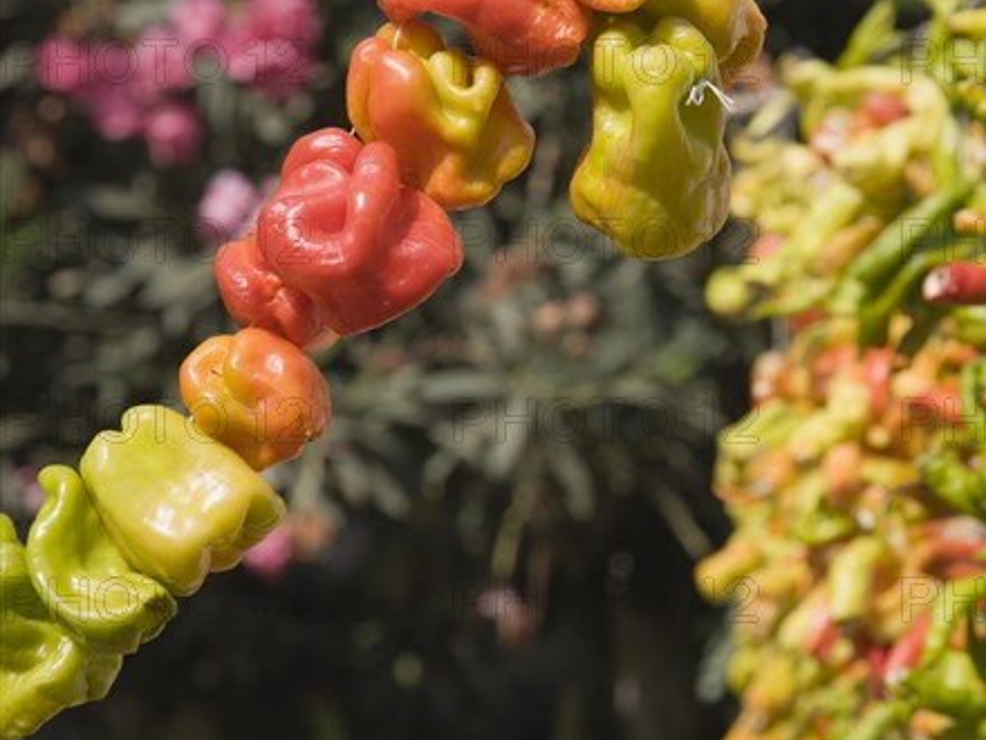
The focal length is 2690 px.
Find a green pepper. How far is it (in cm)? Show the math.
Position in the image: (655, 140)
Opposite edges: (653, 256), (662, 19)
Apparent size = sqrt((662 - 653)**2 + (256 - 19)**2) = 237 px
Real size ~ 8.8 cm
Distance = focal length * real size / apparent size = 2690 * 8.8 / 237 = 99.9 cm
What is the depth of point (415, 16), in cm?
102.7
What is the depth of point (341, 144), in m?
1.017
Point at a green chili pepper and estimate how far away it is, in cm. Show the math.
Position in the image: (90, 570)
Opposite edges: (39, 474), (137, 646)
Apparent size = sqrt((137 - 39)**2 + (646 - 474)**2) = 198 px
Real size ~ 7.1 cm
Distance = focal length * real size / apparent size = 2690 * 7.1 / 198 = 96.5 cm
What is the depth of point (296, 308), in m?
1.014
